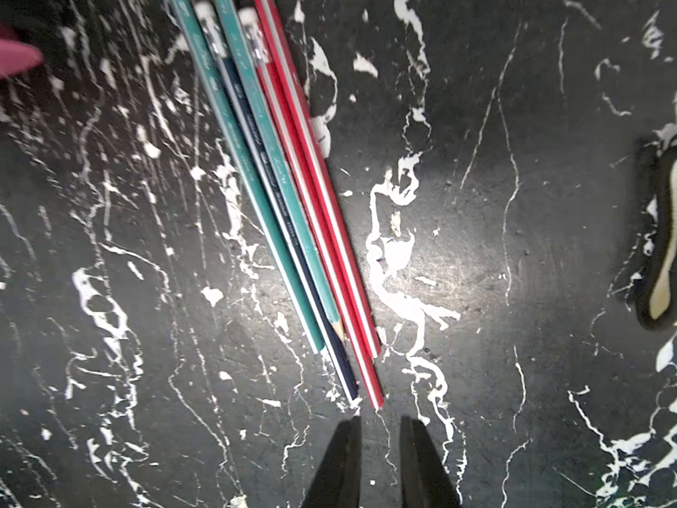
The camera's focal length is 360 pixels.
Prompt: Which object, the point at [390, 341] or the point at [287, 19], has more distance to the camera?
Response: the point at [390, 341]

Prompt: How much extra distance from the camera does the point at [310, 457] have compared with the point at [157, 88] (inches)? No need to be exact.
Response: approximately 3 inches

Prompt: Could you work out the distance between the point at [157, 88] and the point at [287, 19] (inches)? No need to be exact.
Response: approximately 3 inches

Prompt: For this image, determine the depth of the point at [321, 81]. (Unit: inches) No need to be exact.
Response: approximately 6 inches

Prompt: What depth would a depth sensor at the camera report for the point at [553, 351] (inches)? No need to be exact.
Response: approximately 7 inches

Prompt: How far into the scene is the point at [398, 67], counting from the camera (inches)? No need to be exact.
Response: approximately 6 inches

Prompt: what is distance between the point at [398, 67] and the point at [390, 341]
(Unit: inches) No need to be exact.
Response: approximately 5 inches

